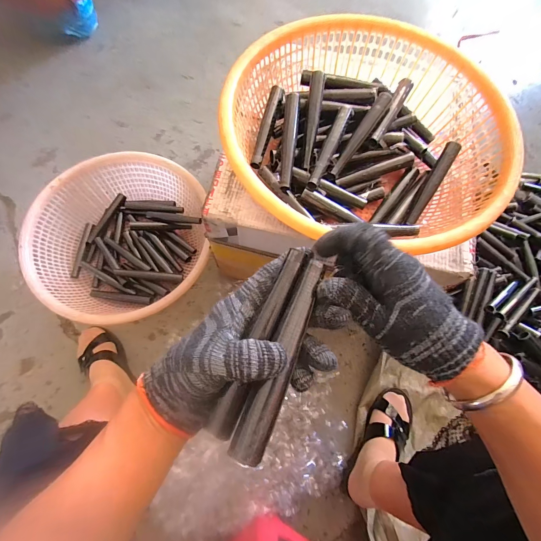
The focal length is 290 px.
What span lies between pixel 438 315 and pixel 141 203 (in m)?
0.744

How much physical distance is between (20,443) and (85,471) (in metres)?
0.176

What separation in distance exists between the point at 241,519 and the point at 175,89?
1157 millimetres

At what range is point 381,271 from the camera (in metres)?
0.208

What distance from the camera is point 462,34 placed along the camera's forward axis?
1.028 metres

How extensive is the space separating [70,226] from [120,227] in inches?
4.37

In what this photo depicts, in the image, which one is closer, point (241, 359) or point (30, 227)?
point (241, 359)

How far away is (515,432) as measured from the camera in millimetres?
196

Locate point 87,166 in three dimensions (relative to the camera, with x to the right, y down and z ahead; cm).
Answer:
(-43.6, -24.7, 68.7)

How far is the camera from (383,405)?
0.633 m

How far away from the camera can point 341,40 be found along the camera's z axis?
47.9 cm

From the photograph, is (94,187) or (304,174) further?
(94,187)

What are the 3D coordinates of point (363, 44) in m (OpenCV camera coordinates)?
(0.155, -0.378, 0.483)

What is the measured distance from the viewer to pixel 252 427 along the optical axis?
19.3cm

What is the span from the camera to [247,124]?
1.531 ft

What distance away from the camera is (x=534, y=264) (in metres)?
0.713

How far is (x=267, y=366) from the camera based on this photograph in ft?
0.614

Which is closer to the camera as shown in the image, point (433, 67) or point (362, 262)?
point (362, 262)

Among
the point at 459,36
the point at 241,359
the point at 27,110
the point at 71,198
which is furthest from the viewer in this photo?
the point at 459,36

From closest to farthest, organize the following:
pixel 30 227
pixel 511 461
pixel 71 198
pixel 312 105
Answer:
pixel 511 461 → pixel 312 105 → pixel 30 227 → pixel 71 198

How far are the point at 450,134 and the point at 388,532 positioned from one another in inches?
29.39

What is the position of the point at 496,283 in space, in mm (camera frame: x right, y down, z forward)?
(538, 31, 689)

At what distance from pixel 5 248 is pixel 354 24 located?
0.919 metres
